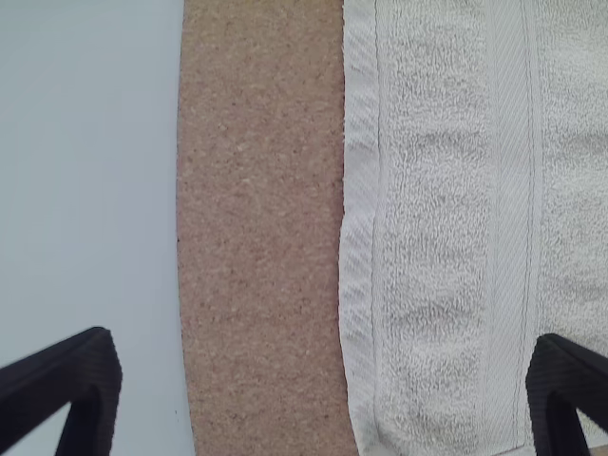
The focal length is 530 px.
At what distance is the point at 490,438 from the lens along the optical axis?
21.8 centimetres

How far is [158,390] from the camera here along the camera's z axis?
0.21m

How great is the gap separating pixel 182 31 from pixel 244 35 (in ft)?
0.09

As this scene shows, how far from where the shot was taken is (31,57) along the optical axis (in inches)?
7.92

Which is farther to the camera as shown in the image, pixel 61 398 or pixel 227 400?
pixel 227 400

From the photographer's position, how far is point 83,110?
205 millimetres

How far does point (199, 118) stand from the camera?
0.21 meters

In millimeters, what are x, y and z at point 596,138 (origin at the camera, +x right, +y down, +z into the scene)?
(127, -47, 214)

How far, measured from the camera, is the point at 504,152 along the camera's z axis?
0.695 feet

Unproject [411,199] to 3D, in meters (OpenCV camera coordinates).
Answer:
(0.034, -0.015, 0.211)

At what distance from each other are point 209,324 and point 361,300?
6.3 centimetres

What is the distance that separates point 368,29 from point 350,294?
0.11 m

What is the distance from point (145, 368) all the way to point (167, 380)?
0.01m

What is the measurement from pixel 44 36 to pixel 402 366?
0.750ft

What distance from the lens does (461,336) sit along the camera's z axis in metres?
0.21

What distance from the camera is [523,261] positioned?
0.707 feet

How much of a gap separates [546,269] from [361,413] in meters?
0.10

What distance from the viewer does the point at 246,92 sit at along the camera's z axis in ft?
0.68

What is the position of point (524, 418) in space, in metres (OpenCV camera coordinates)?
(0.093, 0.086, 0.219)

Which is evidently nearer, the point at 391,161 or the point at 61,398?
the point at 61,398
